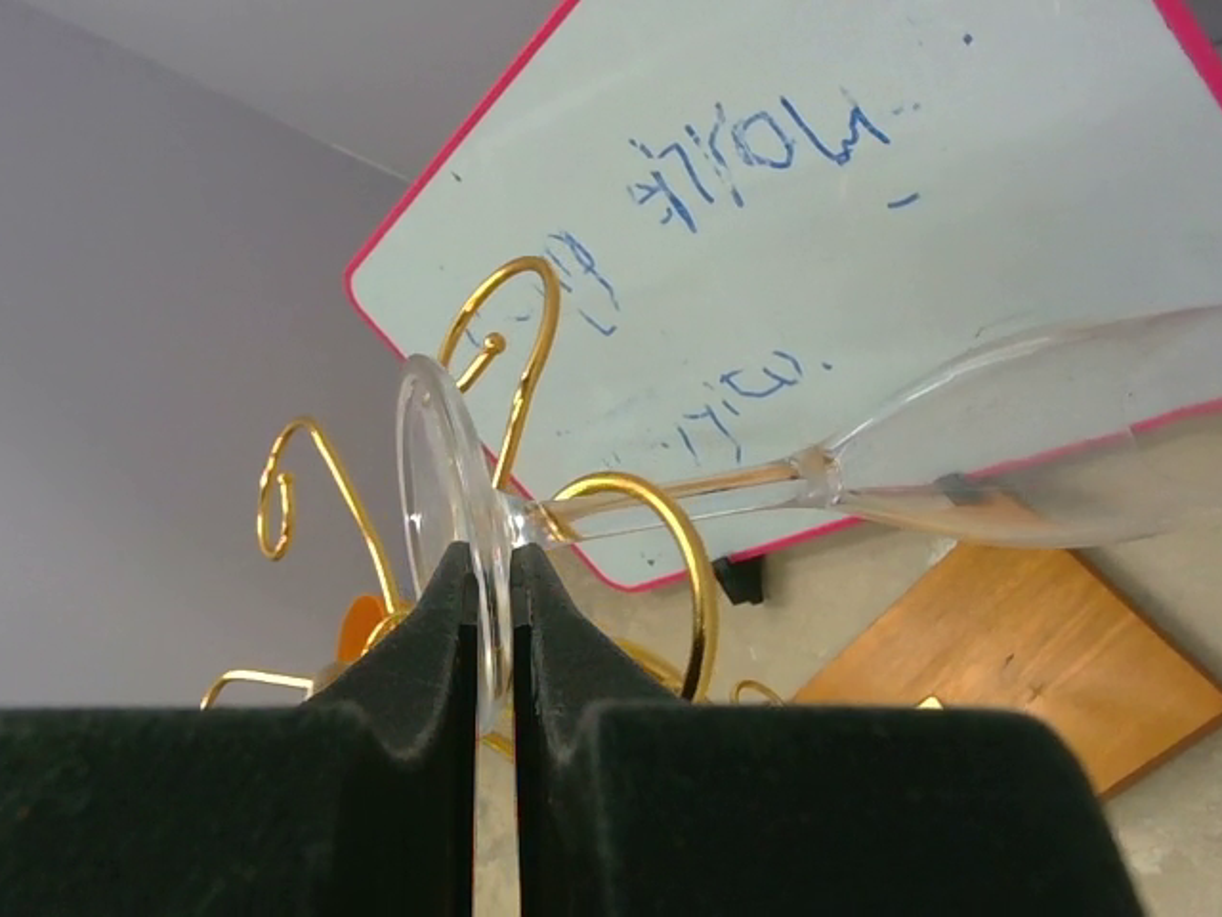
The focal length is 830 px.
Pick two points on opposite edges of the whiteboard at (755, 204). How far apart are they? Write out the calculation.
Physical size: about 42.9 cm
Endpoints: (369, 320), (1218, 67)
Apparent size = sqrt((1218 - 369)^2 + (320 - 67)^2) = 886 px
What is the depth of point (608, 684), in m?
0.08
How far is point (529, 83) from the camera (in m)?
0.39
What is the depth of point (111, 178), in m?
0.72
